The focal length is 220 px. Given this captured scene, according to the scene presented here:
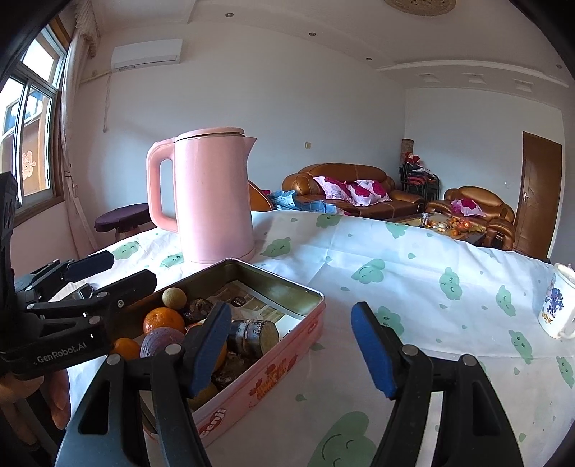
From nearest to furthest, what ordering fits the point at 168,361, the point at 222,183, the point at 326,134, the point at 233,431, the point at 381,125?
the point at 168,361 < the point at 233,431 < the point at 222,183 < the point at 326,134 < the point at 381,125

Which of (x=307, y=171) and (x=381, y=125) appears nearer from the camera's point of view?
(x=307, y=171)

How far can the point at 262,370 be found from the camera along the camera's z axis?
14.2 cm

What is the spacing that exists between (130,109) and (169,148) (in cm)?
228.1

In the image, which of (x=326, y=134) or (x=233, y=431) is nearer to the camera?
(x=233, y=431)

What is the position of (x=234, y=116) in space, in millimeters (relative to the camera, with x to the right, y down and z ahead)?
(-642, -1505, 2157)

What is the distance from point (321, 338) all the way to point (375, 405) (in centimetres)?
9.6

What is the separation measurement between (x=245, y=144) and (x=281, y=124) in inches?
101.28

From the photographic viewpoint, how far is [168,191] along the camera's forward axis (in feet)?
6.584

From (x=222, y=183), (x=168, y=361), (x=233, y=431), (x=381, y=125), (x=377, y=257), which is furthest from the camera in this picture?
(x=381, y=125)

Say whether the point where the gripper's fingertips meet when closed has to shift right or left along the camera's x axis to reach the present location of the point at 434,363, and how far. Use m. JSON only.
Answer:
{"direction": "right", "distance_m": 0.056}

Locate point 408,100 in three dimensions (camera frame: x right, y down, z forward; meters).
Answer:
(2.509, -3.130, 3.416)

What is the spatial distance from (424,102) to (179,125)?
4.420 meters

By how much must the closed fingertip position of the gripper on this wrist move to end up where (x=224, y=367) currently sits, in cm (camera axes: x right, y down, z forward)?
(-5.4, 6.0, 2.4)

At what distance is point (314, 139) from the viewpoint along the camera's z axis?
110.40 inches

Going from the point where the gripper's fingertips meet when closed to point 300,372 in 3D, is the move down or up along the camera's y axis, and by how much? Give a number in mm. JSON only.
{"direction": "down", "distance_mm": 78}

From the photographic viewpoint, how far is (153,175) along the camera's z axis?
0.315 metres

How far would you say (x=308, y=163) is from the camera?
2.881m

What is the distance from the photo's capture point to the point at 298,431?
0.123m

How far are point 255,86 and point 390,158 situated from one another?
2883 millimetres

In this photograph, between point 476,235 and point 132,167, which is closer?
point 476,235

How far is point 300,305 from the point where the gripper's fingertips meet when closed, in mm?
117

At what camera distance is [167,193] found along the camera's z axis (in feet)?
6.609

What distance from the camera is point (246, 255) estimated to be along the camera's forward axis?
380 millimetres

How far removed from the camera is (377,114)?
325.0cm

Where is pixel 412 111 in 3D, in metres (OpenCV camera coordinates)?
(2.560, -2.855, 3.440)

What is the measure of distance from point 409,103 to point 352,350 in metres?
5.126
